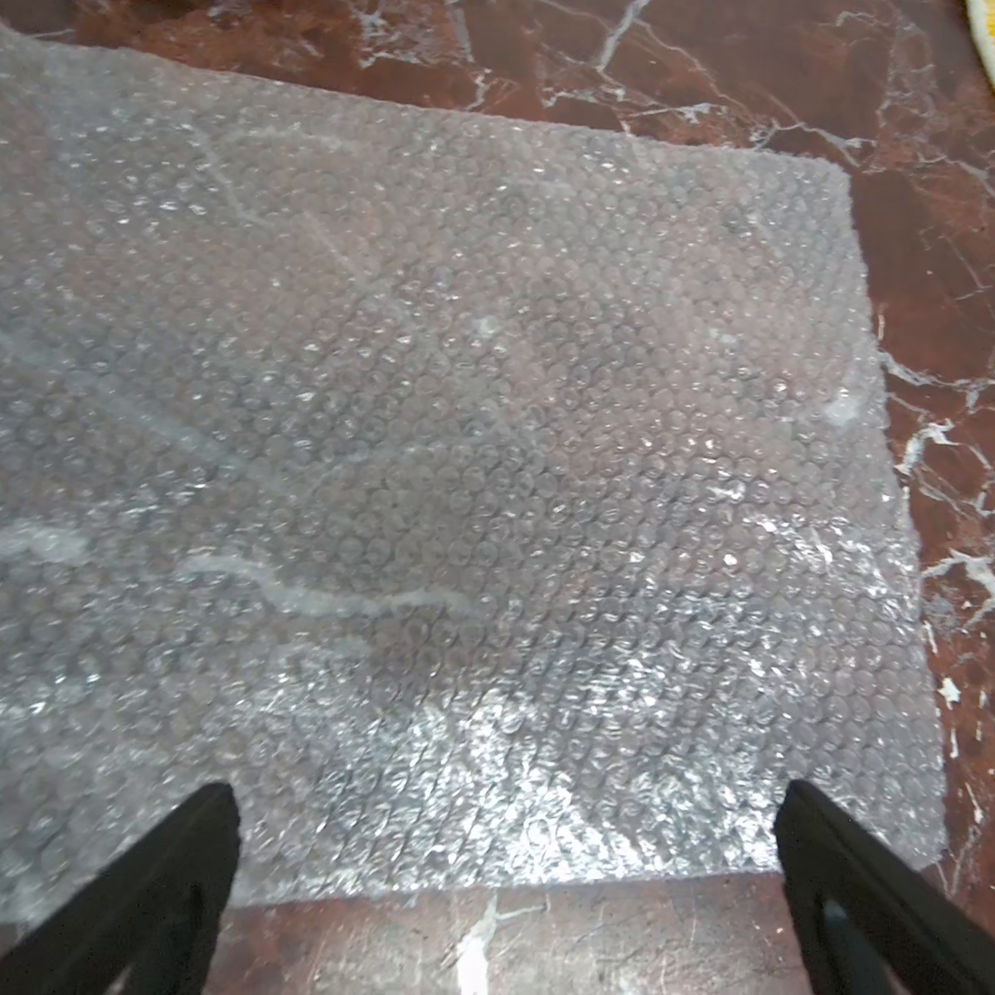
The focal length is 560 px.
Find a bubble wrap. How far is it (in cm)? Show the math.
Pixel: (383, 495)
Edge pixels: (311, 90), (362, 894)
Span in pixels = sqrt((362 - 311)^2 + (894 - 90)^2) = 806 px
Physical span ≈ 30.9 cm
Depth = focal length * physical span / span in pixels = 560 * 30.9 / 806 = 21.5 cm
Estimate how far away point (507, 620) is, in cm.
21.7
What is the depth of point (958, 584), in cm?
25.5
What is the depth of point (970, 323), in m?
0.29
